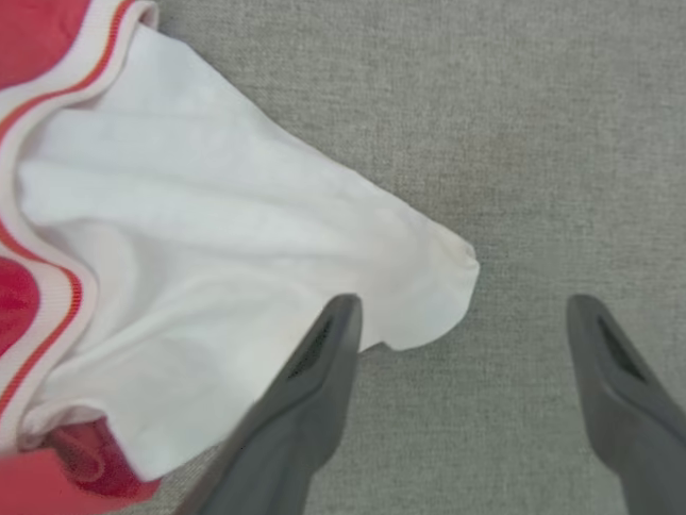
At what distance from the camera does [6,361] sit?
15.1cm

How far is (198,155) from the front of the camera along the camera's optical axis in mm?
156

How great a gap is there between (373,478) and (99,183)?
114 millimetres

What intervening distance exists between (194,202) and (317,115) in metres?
0.05

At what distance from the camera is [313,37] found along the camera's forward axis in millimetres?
171

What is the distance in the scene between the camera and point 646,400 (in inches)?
2.81

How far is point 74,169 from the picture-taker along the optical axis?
15.3 cm

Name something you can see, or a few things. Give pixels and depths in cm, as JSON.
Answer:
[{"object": "garment", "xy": [182, 242], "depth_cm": 15.3}]

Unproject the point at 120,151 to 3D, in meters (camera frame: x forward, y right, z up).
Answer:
(0.156, -0.059, 0.029)

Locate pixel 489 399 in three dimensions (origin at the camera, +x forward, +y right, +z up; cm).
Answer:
(16.0, 4.6, -4.6)

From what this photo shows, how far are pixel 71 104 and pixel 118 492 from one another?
106 millimetres

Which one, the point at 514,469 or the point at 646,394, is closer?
the point at 646,394

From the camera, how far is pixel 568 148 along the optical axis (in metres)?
0.17

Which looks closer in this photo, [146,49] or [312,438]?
[312,438]

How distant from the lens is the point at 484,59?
0.17 m

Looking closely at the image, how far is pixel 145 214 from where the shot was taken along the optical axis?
0.498ft

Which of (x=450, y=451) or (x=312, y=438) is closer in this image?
(x=312, y=438)

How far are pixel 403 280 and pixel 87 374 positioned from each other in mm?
88
